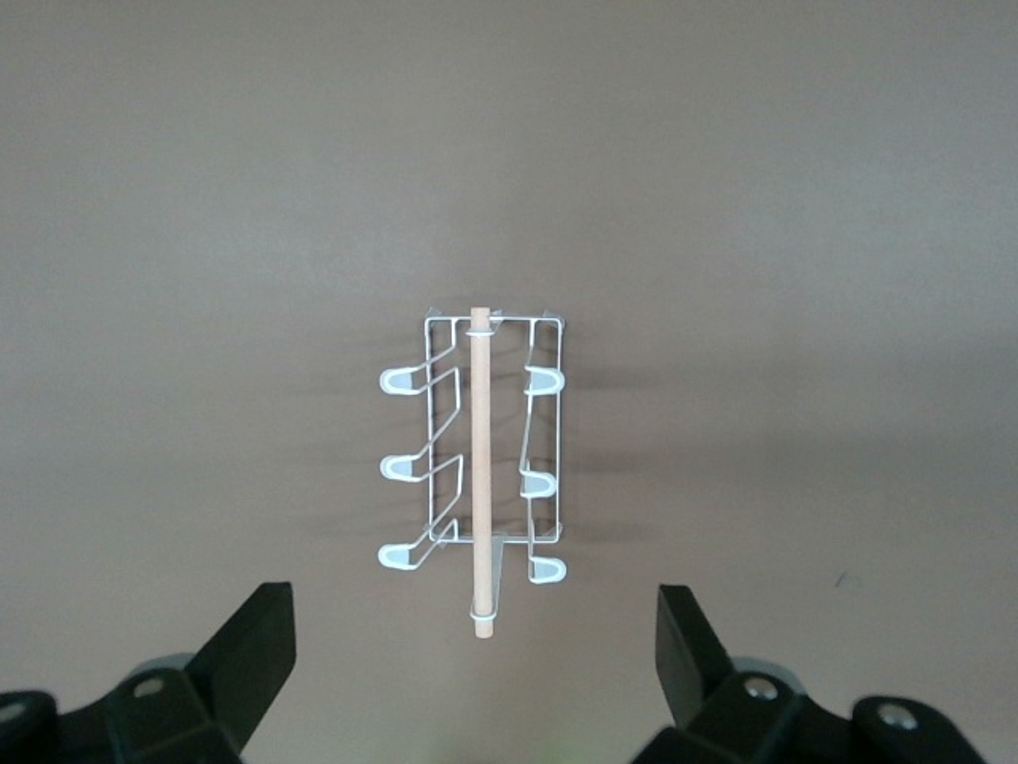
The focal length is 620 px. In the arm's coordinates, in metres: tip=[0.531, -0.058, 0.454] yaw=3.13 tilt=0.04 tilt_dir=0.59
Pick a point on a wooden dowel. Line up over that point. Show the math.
Wooden dowel: pixel (479, 314)
Where the gripper would land: (519, 400)
Gap right in the image ≈ -0.022 m
Gap up in the image ≈ 0.085 m
Image right, in the arm's axes = (cos(yaw), sin(yaw)) = (cos(3.13), sin(3.13)) = (-1.000, 0.012)
Image up, in the arm's axes = (-sin(yaw), cos(yaw)) = (-0.012, -1.000)
Move = gap right * image right + gap up * image up = -0.022 * (-1.000, 0.012) + 0.085 * (-0.012, -1.000) = (0.021, -0.085) m
New position = tip + move = (0.531, -0.058) + (0.021, -0.085) = (0.552, -0.143) m
Length of the move = sqrt(0.021^2 + (-0.085)^2) = 0.088 m
Lined up before moving (within 0.02 m)? 0.088 >= 0.02, so no
